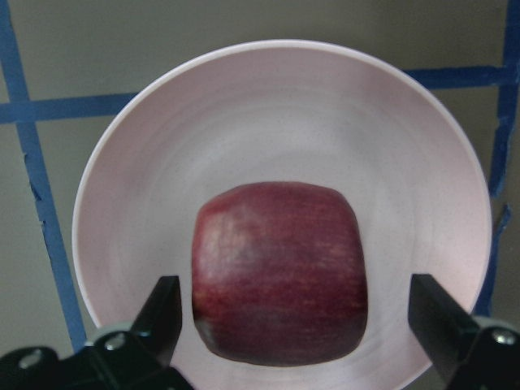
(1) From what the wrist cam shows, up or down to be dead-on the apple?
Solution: up
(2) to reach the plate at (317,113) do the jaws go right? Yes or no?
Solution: yes
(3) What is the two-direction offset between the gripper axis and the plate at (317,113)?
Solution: right 0.5 inches, up 2.8 inches
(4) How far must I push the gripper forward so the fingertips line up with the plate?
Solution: around 1.4 inches
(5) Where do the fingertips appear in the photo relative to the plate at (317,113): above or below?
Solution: below
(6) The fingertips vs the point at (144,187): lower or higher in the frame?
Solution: lower
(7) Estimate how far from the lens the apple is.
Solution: around 5.0 inches
